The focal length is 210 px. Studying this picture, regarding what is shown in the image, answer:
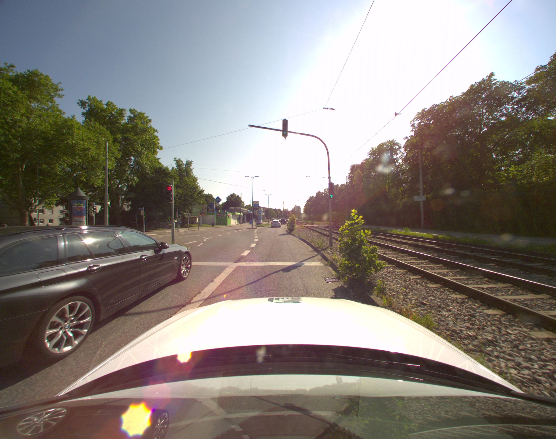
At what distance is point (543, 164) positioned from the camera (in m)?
16.7

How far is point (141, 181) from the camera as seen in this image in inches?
1685

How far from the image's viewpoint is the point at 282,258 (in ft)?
26.7

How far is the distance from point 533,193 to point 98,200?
241ft

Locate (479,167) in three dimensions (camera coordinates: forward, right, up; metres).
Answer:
(17.07, 16.25, 4.11)

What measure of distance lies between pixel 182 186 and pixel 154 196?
991cm

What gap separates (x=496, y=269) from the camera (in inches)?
234

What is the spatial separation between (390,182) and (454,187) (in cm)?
1344

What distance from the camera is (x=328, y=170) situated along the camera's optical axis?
10552 mm

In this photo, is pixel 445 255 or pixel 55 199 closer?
pixel 445 255

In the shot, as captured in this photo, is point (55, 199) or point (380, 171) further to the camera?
point (380, 171)

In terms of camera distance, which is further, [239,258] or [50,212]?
[50,212]

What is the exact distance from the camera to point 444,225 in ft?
60.7

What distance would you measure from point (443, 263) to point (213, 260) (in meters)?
7.86

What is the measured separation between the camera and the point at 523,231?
12321 millimetres

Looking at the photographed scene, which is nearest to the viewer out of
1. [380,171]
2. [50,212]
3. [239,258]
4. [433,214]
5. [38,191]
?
[239,258]

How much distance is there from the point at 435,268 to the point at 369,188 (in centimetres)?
3528

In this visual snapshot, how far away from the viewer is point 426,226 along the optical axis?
69.3ft

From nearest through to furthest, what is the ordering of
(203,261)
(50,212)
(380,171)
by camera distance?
(203,261), (380,171), (50,212)

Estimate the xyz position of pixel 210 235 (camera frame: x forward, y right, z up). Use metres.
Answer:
(22.03, -7.58, -1.76)

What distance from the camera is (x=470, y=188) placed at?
17717 mm

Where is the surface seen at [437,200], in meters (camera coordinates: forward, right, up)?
(18.42, 13.81, 1.57)

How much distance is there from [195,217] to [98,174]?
3137 cm
